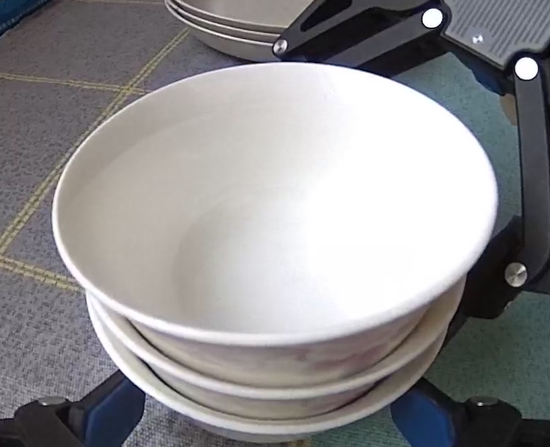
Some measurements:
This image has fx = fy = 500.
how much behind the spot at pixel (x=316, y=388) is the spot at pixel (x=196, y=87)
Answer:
2.4 inches
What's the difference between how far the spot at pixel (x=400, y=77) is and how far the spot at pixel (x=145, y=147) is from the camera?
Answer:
7.9 inches
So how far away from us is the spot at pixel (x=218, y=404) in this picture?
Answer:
4.1 inches
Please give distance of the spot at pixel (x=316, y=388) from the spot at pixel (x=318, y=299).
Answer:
1.8 inches
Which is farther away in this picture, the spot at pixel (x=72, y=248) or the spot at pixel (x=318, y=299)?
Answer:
the spot at pixel (x=318, y=299)
